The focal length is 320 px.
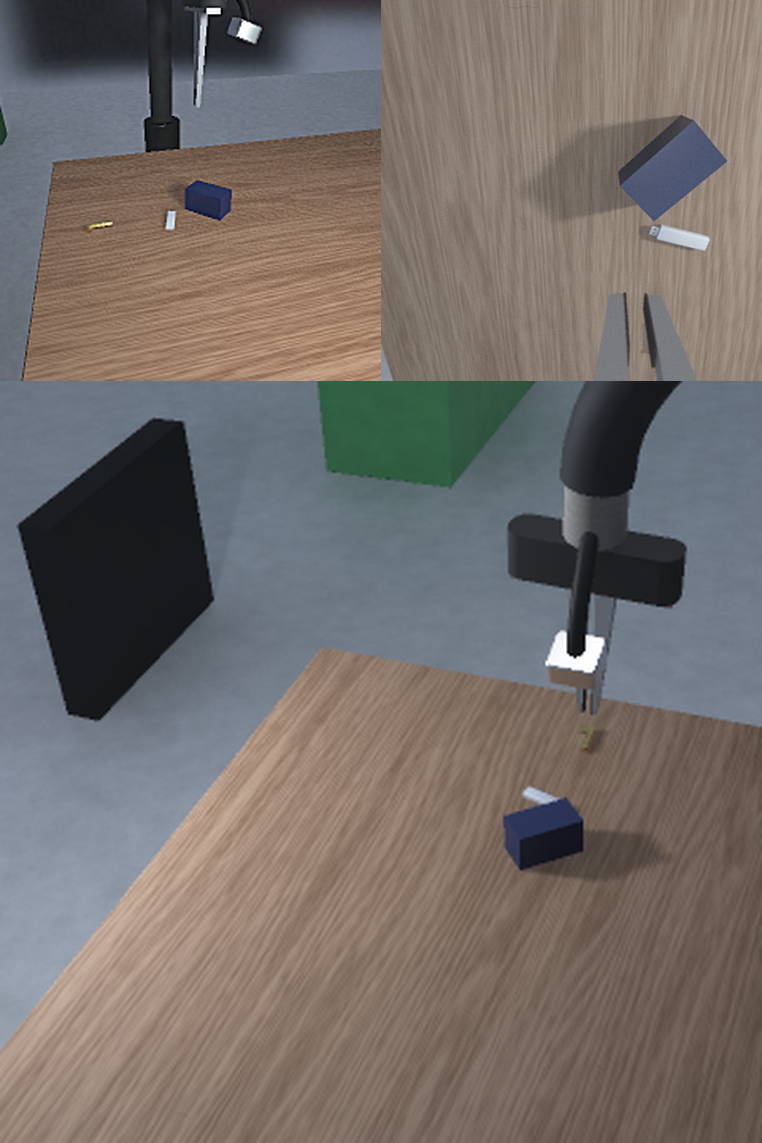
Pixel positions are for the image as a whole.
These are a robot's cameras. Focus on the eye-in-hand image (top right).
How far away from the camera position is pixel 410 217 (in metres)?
0.278

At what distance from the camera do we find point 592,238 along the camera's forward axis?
10.55 inches

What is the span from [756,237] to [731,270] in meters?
0.037

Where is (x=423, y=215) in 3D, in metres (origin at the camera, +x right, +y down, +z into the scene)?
(-0.120, 0.021, 0.277)

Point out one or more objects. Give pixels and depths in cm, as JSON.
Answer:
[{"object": "block", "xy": [670, 167], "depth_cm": 20.5}, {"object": "plug", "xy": [679, 237], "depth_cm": 25.1}]

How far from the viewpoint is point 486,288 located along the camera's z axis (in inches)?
11.56

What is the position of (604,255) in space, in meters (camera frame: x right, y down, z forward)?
(0.029, 0.056, 0.272)

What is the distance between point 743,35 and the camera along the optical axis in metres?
0.209

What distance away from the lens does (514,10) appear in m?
0.222

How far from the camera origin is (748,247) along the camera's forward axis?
256 millimetres

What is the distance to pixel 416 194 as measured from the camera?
0.271m

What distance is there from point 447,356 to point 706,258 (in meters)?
0.265

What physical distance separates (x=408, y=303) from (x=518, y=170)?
16.7cm

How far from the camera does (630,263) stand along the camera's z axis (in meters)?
0.271
